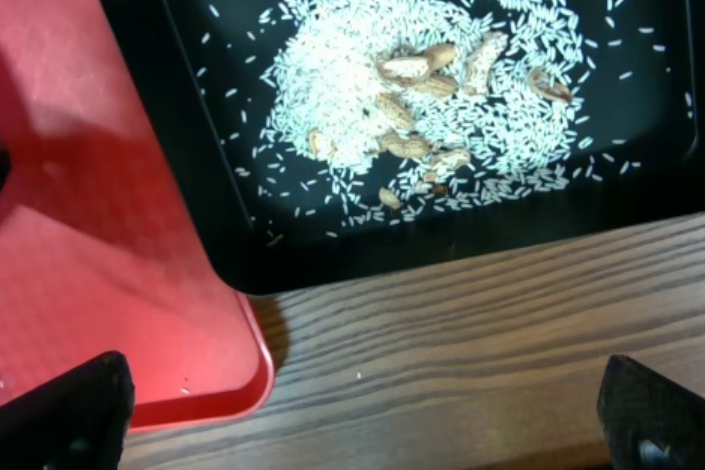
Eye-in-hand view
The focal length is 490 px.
**How far is the red tray at (110, 284) from where the fingertips are? Report lengths in centimetres.**
28.8 centimetres.

